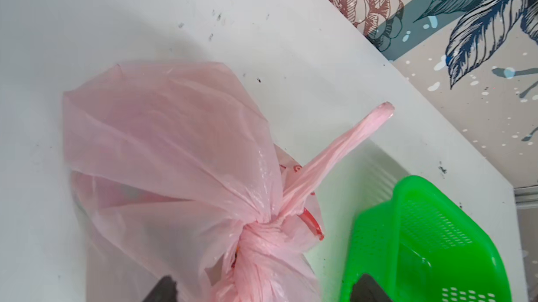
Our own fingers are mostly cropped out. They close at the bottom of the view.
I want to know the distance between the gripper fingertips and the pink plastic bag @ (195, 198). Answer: The gap is 3.5 in.
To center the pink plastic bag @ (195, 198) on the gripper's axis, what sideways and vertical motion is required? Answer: Move 1.6 in to the left and 1.1 in down.
